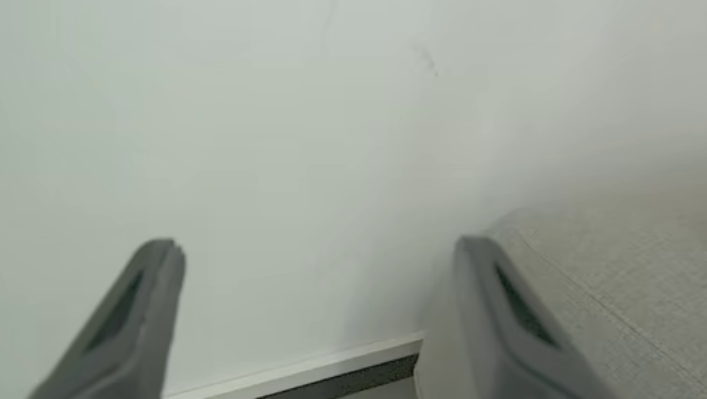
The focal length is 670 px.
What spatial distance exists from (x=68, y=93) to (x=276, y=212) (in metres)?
0.23

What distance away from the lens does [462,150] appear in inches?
29.13

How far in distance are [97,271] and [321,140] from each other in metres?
0.24

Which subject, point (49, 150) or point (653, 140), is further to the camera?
point (653, 140)

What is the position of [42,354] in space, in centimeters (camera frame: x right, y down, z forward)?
(-29.0, 14.5, 59.6)

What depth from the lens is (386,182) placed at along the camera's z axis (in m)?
0.71

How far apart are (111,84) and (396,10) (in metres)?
0.26

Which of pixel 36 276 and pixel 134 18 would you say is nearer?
pixel 134 18

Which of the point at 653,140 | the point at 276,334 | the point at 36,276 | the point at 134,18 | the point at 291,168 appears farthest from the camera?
the point at 653,140

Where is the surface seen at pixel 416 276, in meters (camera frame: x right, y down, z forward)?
(0.075, 0.093, 0.808)

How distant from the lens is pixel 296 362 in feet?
2.55

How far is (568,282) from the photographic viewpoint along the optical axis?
0.55 m

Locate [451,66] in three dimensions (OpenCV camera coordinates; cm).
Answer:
(9.6, -13.3, 67.2)

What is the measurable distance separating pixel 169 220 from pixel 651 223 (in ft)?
1.39

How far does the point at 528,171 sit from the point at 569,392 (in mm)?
763

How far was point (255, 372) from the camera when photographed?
752mm

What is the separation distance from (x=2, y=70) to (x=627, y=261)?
19.81 inches

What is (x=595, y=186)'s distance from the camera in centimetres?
88.4

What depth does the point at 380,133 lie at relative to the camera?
668 millimetres

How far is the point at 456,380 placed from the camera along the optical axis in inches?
24.40

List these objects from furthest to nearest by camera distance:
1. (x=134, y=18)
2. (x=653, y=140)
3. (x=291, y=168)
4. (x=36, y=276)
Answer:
(x=653, y=140)
(x=291, y=168)
(x=36, y=276)
(x=134, y=18)

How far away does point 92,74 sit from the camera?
0.50 meters

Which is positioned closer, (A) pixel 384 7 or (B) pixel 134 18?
(B) pixel 134 18
